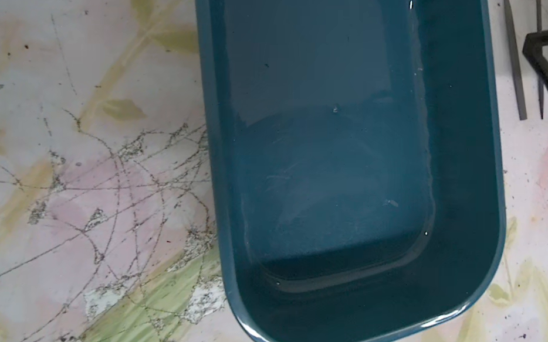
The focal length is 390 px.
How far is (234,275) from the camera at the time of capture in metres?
0.192

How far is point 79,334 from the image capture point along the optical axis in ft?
0.814

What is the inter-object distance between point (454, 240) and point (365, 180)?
0.073 metres

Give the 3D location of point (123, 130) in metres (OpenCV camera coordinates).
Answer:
(-0.079, -0.022, 0.248)

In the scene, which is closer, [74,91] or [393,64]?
[74,91]

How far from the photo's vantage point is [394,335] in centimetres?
20.5

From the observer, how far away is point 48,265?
0.245 metres

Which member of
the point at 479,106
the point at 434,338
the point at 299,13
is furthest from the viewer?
the point at 434,338

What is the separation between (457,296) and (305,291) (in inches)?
3.70

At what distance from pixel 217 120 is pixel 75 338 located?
0.465 feet

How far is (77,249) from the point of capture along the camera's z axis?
247 mm

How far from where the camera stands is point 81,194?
0.246m

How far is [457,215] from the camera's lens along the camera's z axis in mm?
257

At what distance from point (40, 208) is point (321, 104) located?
16.1 centimetres

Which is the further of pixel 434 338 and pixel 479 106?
pixel 434 338

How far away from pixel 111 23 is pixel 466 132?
0.221 m

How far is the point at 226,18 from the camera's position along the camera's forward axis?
24.9 cm

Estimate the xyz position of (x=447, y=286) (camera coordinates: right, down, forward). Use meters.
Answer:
(0.107, 0.067, 0.230)

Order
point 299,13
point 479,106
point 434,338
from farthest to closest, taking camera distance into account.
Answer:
point 434,338 → point 299,13 → point 479,106

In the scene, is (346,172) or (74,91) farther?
(346,172)

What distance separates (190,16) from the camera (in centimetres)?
25.1

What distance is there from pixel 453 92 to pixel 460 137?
0.030 m

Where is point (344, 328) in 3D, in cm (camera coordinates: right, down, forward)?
(4.0, 7.9, 21.6)
